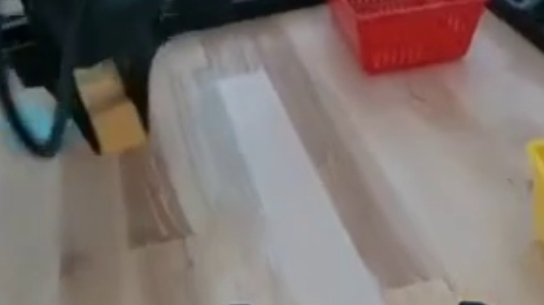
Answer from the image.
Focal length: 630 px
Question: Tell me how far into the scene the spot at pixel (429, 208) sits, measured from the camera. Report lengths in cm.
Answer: Looks like 39.2 centimetres.

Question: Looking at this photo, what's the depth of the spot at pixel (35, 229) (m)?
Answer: The spot at pixel (35, 229) sits about 0.416 metres away.

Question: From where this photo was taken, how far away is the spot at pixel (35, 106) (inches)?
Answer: The depth is 21.1 inches.

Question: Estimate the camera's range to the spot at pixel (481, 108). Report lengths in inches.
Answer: Estimated at 18.7 inches.

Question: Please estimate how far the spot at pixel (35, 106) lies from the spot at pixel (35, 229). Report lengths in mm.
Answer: Best guess: 154 millimetres.

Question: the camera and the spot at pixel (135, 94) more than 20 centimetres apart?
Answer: yes

